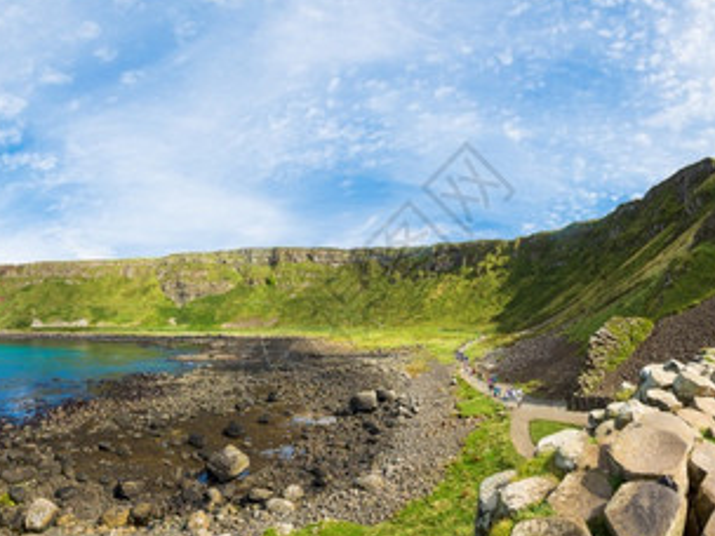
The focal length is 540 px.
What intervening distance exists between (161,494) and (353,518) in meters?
11.8

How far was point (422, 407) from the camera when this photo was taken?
1884 inches

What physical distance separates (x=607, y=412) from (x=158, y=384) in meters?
70.2

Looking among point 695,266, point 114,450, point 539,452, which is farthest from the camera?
point 695,266

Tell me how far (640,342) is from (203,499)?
36507 millimetres

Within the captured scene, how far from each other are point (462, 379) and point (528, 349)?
15.1 meters

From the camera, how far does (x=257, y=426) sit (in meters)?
45.4

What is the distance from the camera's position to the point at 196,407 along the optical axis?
178ft

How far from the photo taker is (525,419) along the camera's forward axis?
36.9 m

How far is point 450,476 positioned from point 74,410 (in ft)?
144

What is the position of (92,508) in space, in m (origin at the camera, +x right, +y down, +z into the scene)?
(-12.99, 11.98, 26.99)

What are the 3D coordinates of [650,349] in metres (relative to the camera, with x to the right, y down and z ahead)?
(23.43, 6.57, 42.08)

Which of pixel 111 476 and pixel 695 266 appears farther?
pixel 695 266

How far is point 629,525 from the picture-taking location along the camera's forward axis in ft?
26.5

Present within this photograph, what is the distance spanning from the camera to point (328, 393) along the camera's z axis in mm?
60747

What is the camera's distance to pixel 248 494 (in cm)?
2842

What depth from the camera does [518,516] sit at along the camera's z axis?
30.8ft

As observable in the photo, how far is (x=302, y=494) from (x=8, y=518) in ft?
44.7

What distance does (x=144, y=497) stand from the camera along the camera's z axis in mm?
28754

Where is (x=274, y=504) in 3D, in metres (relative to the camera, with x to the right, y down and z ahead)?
(-3.92, 11.36, 25.76)

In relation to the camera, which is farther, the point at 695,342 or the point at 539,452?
the point at 695,342

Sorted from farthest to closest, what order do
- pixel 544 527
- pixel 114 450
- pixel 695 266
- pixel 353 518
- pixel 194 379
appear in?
1. pixel 194 379
2. pixel 695 266
3. pixel 114 450
4. pixel 353 518
5. pixel 544 527

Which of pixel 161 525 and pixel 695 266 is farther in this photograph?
pixel 695 266
